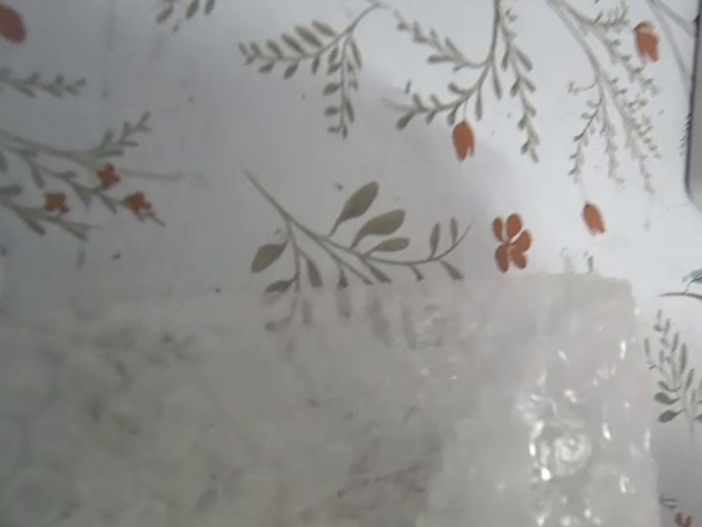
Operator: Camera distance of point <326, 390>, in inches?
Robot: 5.6 in
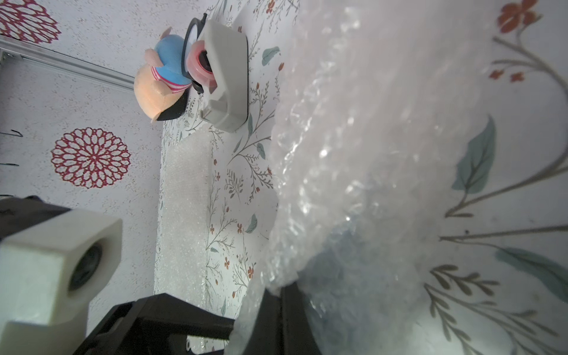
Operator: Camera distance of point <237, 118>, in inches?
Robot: 9.6 in
